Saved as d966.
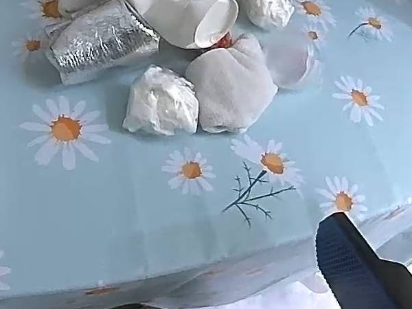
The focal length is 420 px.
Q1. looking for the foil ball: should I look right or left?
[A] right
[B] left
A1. A

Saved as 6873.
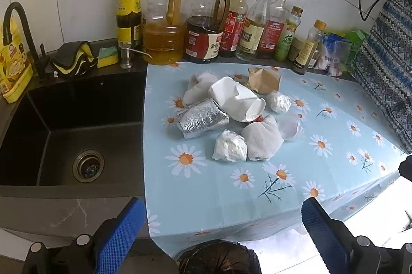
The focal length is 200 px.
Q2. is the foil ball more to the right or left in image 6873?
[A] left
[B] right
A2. B

